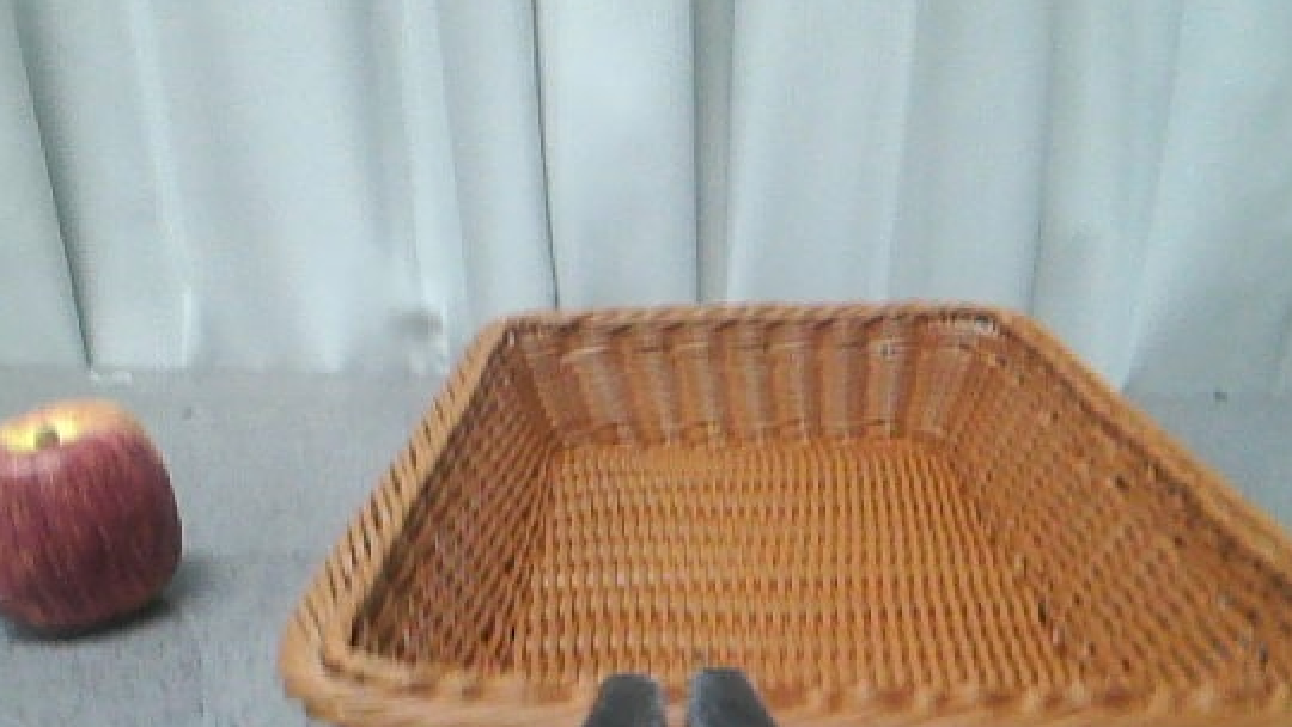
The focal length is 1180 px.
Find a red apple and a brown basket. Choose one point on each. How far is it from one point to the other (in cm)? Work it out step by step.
Red apple: at (61, 501), depth ~ 36.7 cm
Brown basket: at (1030, 634), depth ~ 36.7 cm
Offset in the image plane ~ 30.2 cm
Depth offset = 36.7 - 36.7 = 0.0 cm
Distance = sqrt(offset in the image plane**2 + depth offset**2) = sqrt(30.2**2 + 0.0**2) = 30.2 cm
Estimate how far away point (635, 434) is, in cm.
53.1
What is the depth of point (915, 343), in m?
0.527
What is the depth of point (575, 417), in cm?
52.8
